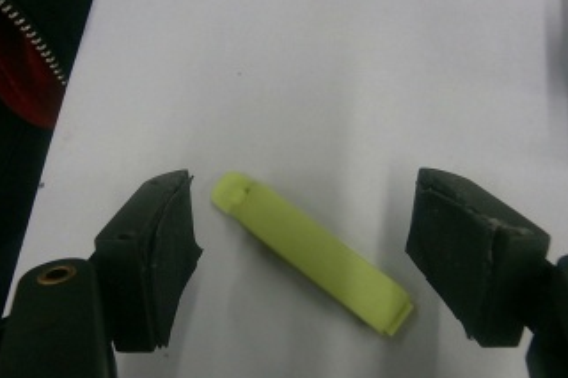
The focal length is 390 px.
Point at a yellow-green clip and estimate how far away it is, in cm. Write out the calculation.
Position in the image: (313, 254)
Edges: (220, 178), (404, 320)
Size in pixels = √((404 − 220)² + (320 − 178)²) = 232 px
Actual size ≈ 6.7 cm
Distance = focal length × actual size ÷ size in pixels = 390 × 6.7 ÷ 232 = 11.3 cm
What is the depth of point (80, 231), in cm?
12.8
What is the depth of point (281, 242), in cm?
10.5
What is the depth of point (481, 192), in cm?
8.0
